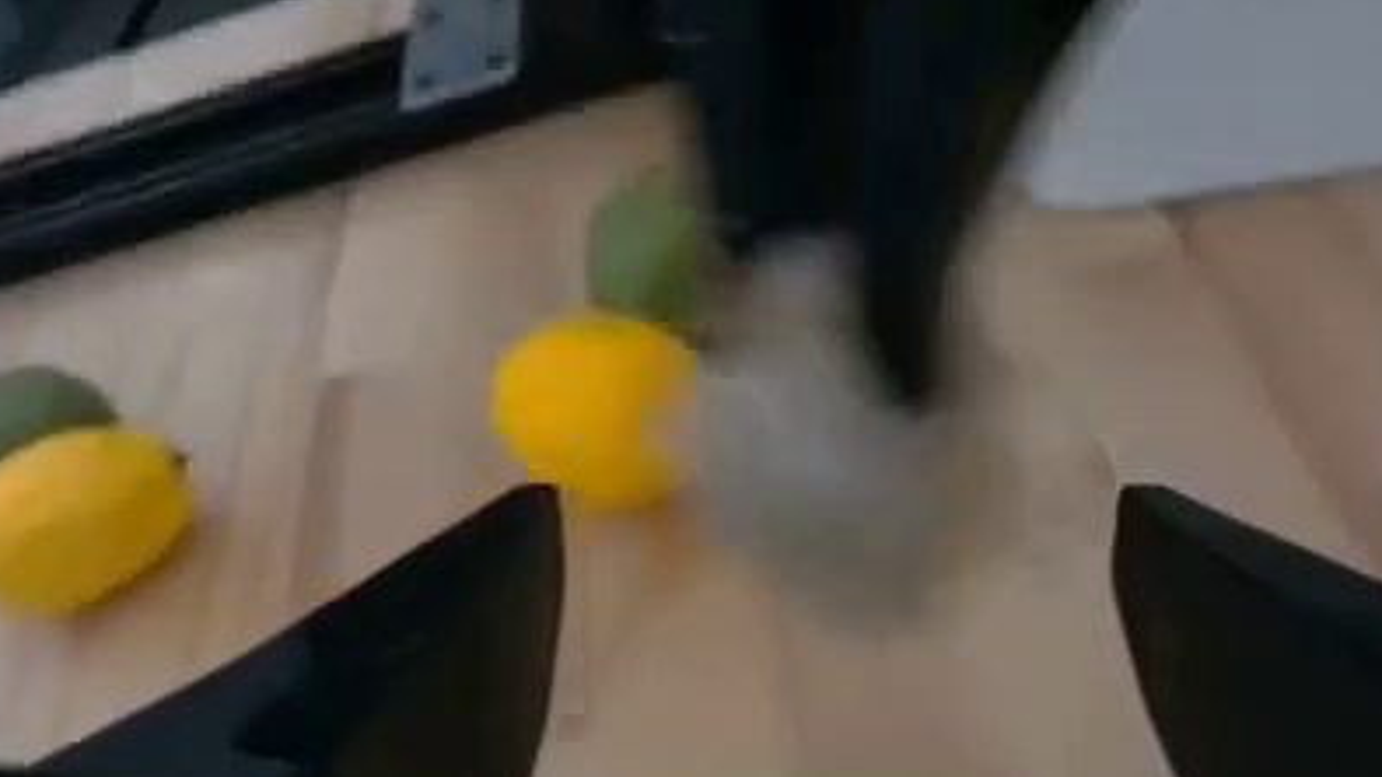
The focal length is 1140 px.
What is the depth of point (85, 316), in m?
0.446
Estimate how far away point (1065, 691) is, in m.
0.250
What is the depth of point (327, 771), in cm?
5.8
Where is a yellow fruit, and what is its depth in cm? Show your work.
Location: (71, 516)
Endpoints: (21, 448), (107, 592)
Span in pixels = √((107 − 21)² + (592 − 448)²) = 168 px
Physical span ≈ 4.8 cm
Distance from the camera = focal length × physical span / span in pixels = 1140 × 4.8 / 168 = 32.6 cm
